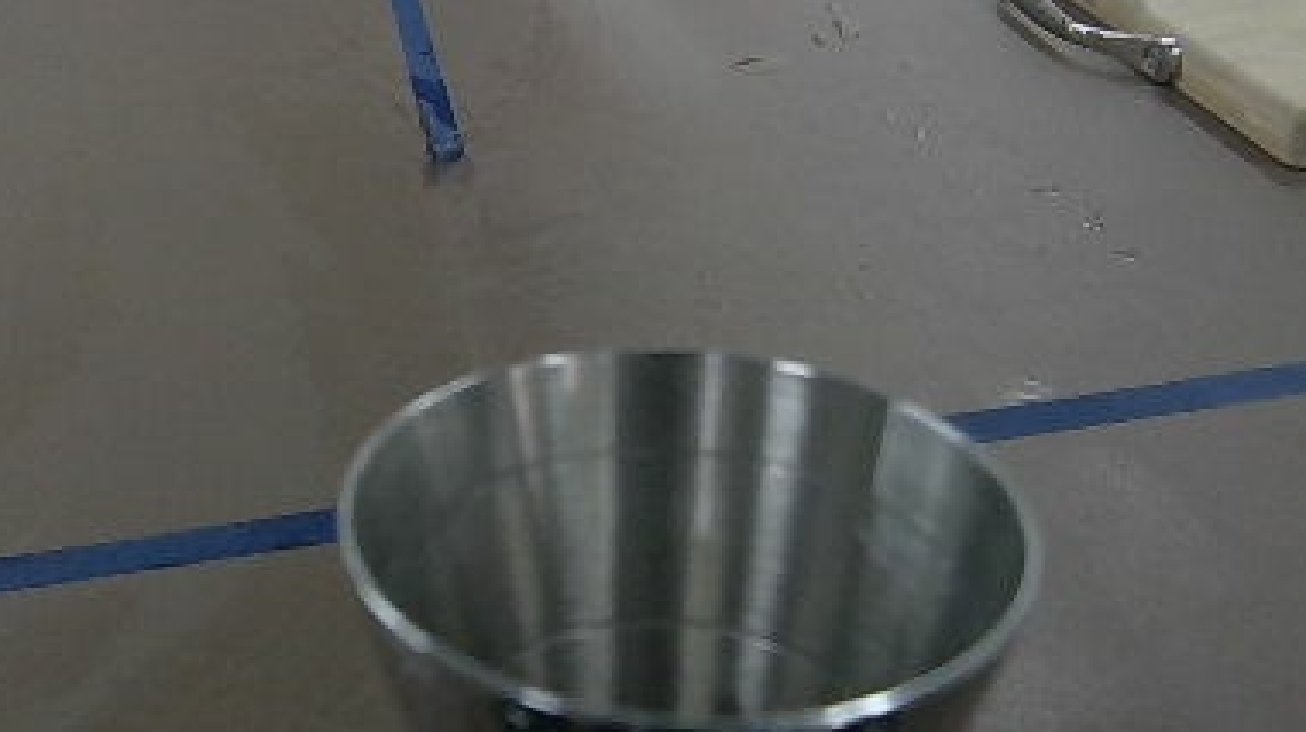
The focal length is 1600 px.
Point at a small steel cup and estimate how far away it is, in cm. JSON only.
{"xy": [689, 623], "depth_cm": 21.3}
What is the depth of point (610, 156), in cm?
45.0
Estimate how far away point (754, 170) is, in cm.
43.7
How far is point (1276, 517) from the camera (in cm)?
29.2
